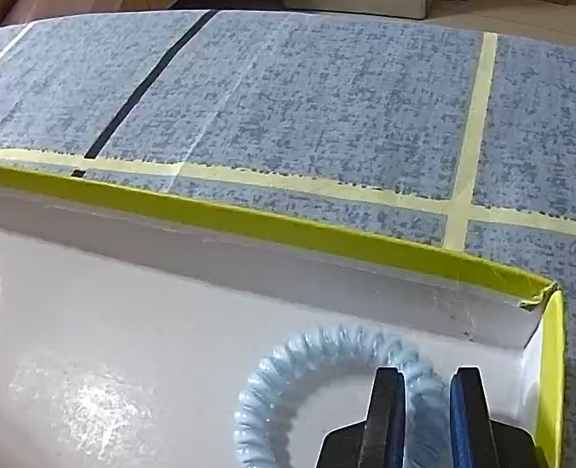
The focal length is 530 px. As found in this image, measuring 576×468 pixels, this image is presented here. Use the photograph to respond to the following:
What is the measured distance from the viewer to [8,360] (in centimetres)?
15.6

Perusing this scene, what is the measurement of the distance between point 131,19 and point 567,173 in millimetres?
261

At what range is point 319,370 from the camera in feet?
0.443

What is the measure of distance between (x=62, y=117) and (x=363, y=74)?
0.147 metres

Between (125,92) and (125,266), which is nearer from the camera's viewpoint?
(125,266)

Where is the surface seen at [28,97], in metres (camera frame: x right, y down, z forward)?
(-0.149, -0.074, 0.262)

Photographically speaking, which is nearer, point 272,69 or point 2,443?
point 2,443

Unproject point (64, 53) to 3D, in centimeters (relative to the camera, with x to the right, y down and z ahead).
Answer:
(-14.1, -10.7, 28.6)

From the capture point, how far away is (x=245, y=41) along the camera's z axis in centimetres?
25.0

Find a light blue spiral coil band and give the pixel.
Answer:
(290, 373)

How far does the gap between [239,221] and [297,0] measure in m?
1.293

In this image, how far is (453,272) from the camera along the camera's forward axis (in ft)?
0.393

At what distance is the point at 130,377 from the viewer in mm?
145

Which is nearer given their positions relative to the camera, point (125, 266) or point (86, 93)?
point (125, 266)

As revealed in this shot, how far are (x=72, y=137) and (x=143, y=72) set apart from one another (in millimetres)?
50

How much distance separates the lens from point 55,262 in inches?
7.01

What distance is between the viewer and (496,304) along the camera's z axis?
120mm

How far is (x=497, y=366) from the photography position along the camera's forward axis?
128 millimetres
